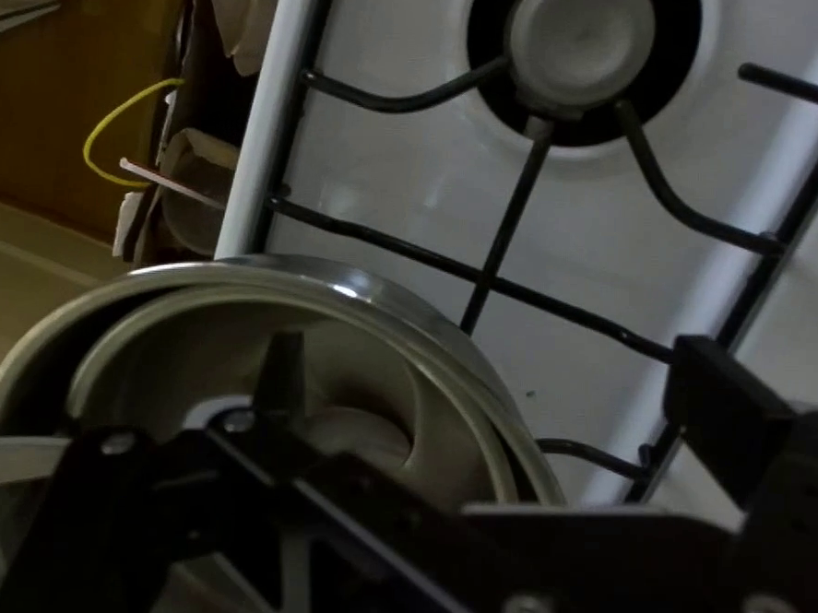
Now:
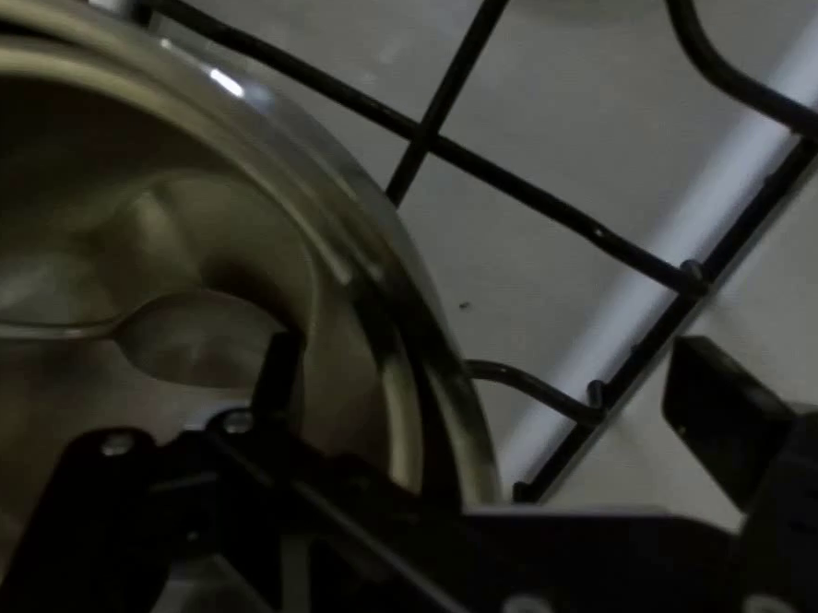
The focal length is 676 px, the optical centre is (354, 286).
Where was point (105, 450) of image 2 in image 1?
on the gripper
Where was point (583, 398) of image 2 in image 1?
[635, 460]
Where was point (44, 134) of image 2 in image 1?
[237, 320]
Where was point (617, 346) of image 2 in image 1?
[657, 416]
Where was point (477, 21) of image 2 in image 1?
[513, 197]
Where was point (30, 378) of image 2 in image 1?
hidden
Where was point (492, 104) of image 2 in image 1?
[531, 245]
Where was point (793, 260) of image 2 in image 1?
[780, 338]
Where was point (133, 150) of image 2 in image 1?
[292, 322]
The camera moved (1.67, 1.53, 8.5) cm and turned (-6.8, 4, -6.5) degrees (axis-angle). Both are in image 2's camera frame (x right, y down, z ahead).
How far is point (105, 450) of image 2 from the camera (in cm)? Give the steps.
In image 1: it moves with the camera, so can't triangulate
Depth by eye ≈ 10.5 cm
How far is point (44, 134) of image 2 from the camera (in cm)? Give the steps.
In image 1: (237, 320)
Lens distortion: small
With the camera's turn undone = (237, 320) rotated by (6.8, -4, 6.5) degrees = (189, 223)
Disparity in x = 189 − 44 = 145 px
Pixels from centre = 189 − 354 = -165 px
Depth = (focal length × move right − pixels from centre × move ahead) / disparity = (676 × 1.67 − (-165) × 8.5) / 145 = (1128.92 − (-1402.5)) / 145 = 2531.42 / 145 = 17.5 cm
